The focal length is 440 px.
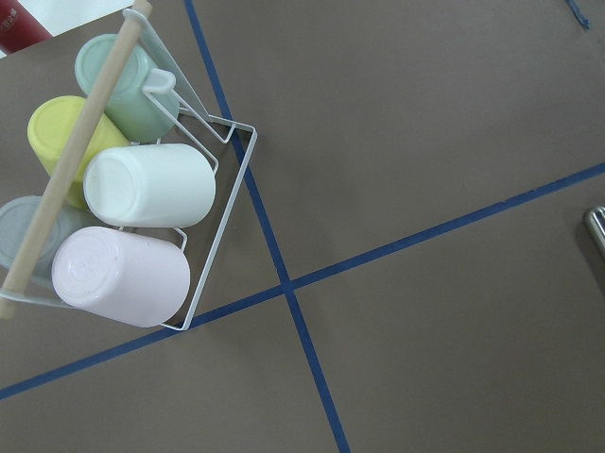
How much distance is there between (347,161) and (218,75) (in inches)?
7.33

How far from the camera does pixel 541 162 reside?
0.45m

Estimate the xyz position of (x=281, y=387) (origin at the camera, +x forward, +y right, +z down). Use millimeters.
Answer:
(426, -21, 154)

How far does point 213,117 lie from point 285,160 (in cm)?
9.8

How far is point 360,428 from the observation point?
0.41 meters

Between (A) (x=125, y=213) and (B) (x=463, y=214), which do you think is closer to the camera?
(A) (x=125, y=213)

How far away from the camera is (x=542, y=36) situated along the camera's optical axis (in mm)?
480

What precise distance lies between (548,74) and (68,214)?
487mm

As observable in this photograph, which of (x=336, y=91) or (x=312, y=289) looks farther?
(x=336, y=91)

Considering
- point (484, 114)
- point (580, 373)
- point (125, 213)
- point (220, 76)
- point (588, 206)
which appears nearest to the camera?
point (125, 213)

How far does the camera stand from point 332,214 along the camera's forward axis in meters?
0.46

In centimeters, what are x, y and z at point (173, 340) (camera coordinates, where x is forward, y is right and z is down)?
(44.8, -13.2, 11.3)

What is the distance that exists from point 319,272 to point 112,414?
0.25 metres

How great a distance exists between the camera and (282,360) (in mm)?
432

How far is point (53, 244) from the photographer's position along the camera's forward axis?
0.32m

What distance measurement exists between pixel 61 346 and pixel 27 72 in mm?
343

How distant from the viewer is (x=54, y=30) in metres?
0.64

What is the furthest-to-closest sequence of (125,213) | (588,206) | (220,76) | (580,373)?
(220,76), (588,206), (580,373), (125,213)

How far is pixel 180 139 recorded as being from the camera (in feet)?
1.64

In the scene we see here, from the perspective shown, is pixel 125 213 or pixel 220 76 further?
pixel 220 76

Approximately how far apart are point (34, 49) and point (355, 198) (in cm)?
45.0

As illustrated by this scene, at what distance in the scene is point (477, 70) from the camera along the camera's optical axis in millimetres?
479

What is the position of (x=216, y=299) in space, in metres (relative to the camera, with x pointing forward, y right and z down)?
(0.453, -0.090, 0.073)
